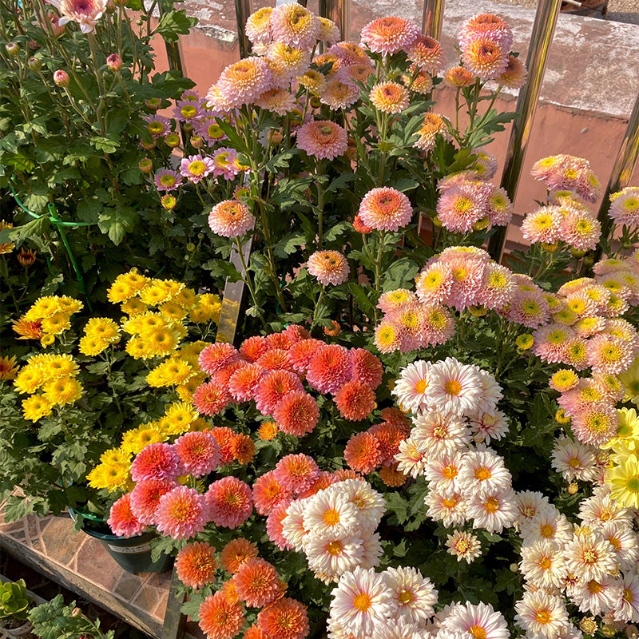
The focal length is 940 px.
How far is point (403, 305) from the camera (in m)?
1.088
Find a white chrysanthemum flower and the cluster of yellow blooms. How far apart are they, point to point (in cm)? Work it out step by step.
White chrysanthemum flower: pixel (410, 595), depth ≈ 94.0 cm
Cluster of yellow blooms: pixel (136, 442), depth ≈ 114.2 cm
Offset across the image ≈ 33.9 cm
Depth offset = 114.2 − 94.0 = 20.2 cm
Distance = √(offset across the image² + depth offset²) = √(33.9² + 20.2²) = 39.5 cm
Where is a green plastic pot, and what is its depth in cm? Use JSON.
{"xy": [123, 546], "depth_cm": 122.9}
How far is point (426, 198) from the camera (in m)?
1.305
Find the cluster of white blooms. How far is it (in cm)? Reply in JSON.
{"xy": [457, 448], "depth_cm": 98.7}
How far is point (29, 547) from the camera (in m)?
1.340
